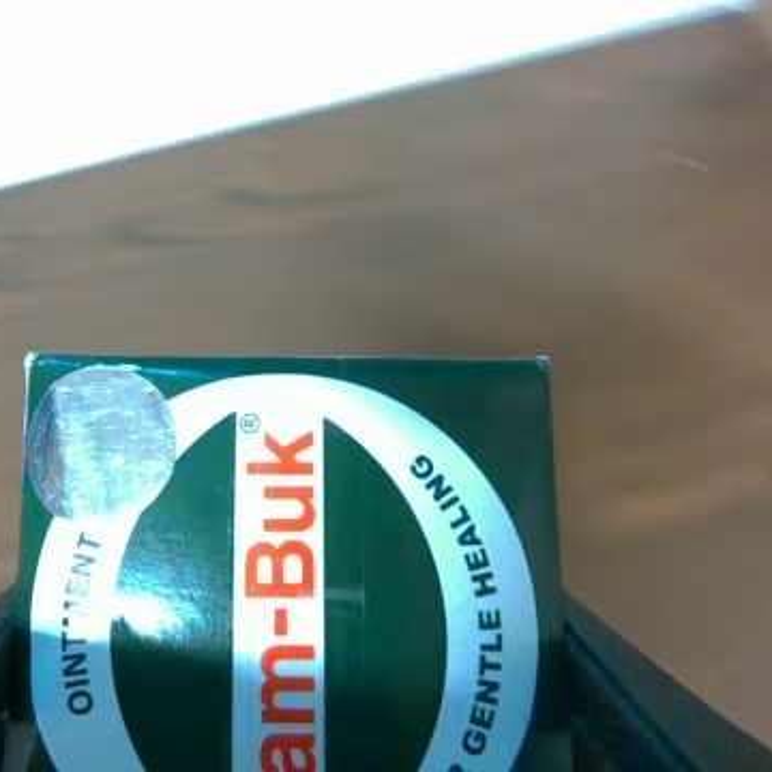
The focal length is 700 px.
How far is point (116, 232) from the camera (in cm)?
46.5
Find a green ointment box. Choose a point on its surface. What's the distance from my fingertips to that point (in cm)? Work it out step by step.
Where the fingertips would meet: at (288, 639), depth ≈ 9.5 cm
Green ointment box: at (288, 590), depth ≈ 7.5 cm
Forward = object depth - fingertip depth = 7.5 - 9.5 = -2.0 cm
Right of the fingertips ≈ 0.0 cm
Down from the fingertips ≈ -1.2 cm
Total distance = sqrt(forward^2 + right^2 + down^2) = sqrt((-2.0)^2 + 0.0^2 + (-1.2)^2) = 2.3 cm
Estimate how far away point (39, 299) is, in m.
0.441
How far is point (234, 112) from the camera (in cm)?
47.4
